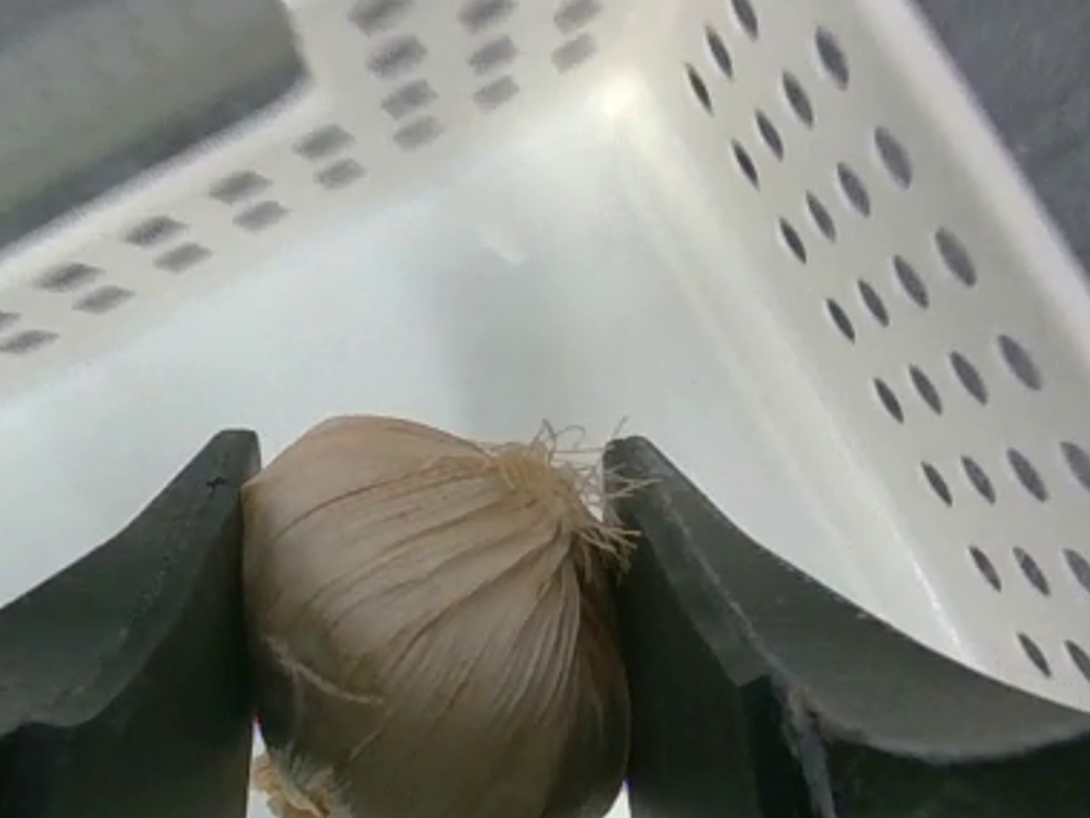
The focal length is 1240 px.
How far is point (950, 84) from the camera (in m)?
0.143
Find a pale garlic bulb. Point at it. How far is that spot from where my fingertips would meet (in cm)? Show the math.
Where the fingertips would meet: pixel (442, 460), depth ≈ 15.0 cm
Pale garlic bulb: pixel (431, 552), depth ≈ 11.6 cm
Ahead = object depth - fingertip depth = 11.6 - 15.0 = -3.4 cm
Right of the fingertips ≈ -0.1 cm
Down from the fingertips ≈ 0.5 cm
Total distance = sqrt(ahead^2 + right^2 + down^2) = sqrt((-3.4)^2 + (-0.1)^2 + 0.5^2) = 3.4 cm
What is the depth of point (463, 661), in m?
0.111
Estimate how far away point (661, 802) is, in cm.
11.3
